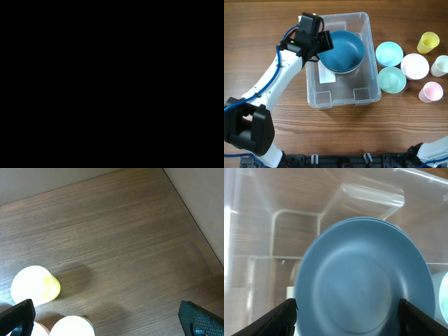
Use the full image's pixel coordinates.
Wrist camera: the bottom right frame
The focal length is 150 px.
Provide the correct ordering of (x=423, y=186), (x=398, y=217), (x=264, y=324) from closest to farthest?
(x=264, y=324) < (x=423, y=186) < (x=398, y=217)

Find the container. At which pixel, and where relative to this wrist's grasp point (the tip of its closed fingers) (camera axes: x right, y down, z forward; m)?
(245, 223), offset (-0.139, -0.075, 0.137)

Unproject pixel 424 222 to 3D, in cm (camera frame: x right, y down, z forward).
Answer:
(19.9, -6.7, 32.6)

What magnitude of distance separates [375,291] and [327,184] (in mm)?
207

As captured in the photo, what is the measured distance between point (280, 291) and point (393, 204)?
206 millimetres

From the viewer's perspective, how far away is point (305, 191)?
26.3 centimetres

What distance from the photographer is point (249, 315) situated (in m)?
0.216

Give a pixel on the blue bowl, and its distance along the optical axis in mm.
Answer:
(361, 284), 241 mm

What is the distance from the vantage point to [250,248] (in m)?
0.229

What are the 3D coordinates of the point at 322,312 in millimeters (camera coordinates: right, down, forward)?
(-19, 84, 210)

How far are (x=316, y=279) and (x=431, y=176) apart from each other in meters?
0.190

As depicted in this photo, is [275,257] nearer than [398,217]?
Yes

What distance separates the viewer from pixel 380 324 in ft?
0.766

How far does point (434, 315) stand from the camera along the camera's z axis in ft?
0.684

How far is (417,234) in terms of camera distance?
0.317m

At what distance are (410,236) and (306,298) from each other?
0.248 meters

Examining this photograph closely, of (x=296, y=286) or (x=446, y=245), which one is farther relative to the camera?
(x=446, y=245)

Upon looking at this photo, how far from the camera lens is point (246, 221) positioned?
23.2 centimetres

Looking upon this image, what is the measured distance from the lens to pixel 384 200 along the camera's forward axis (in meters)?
0.198
